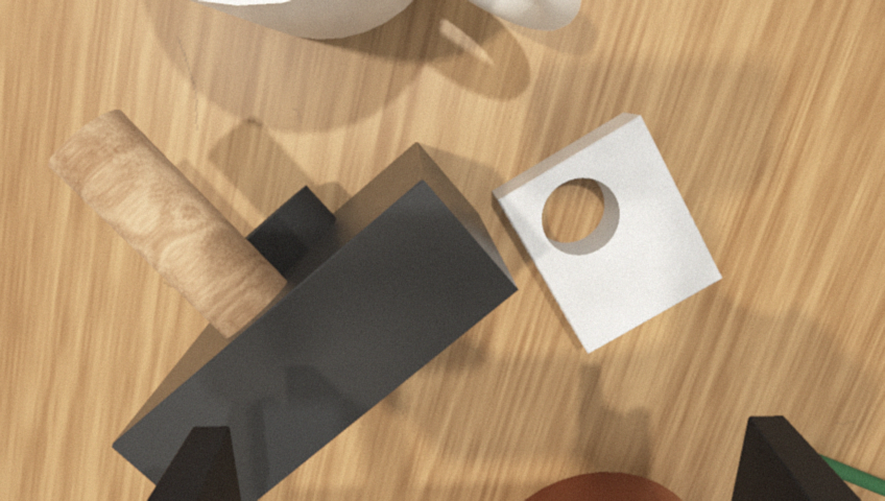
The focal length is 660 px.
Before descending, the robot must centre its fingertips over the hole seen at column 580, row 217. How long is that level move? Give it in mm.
49
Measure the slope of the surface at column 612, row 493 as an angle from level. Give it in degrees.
90
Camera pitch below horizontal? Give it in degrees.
75
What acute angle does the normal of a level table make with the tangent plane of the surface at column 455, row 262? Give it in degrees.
90
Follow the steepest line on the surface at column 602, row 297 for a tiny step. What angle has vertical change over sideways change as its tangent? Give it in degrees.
0
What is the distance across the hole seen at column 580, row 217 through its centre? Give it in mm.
27
